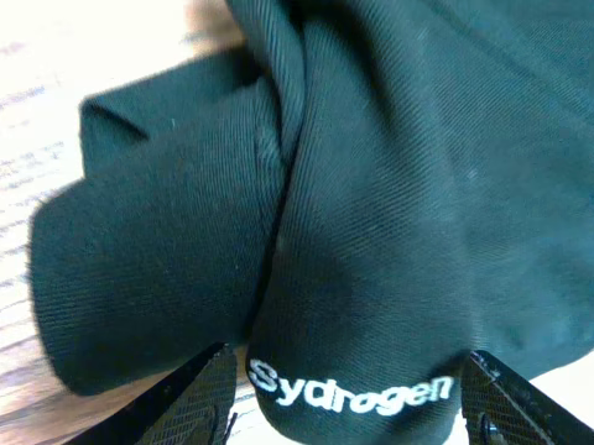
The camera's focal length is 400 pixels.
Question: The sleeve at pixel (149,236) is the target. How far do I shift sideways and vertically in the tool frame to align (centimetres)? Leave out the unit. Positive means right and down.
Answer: [-4.4, -3.1]

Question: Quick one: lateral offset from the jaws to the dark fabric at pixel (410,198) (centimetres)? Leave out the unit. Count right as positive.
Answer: +1.2

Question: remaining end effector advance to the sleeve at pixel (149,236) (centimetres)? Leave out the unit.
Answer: 0.7

